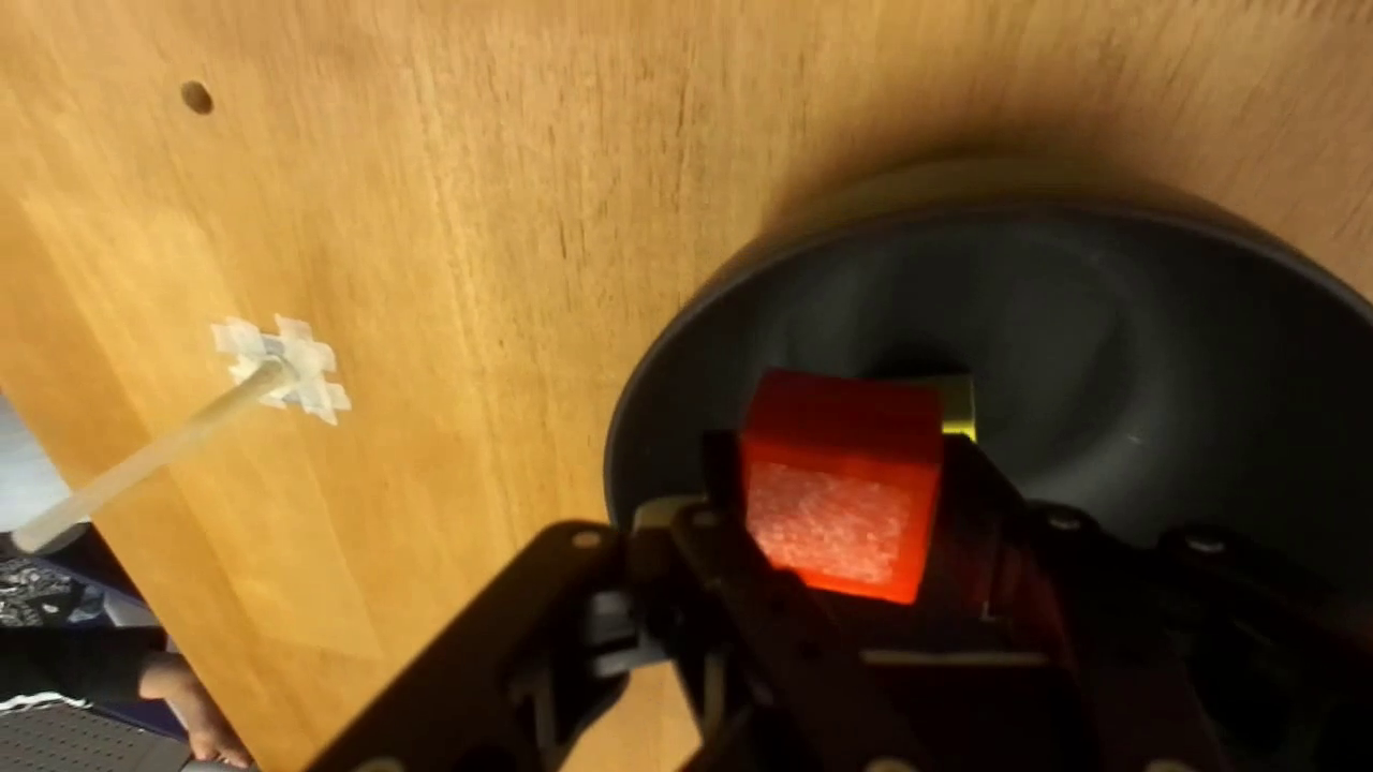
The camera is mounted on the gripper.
Edge to edge, the orange block at x=841, y=443 spans 35 mm.
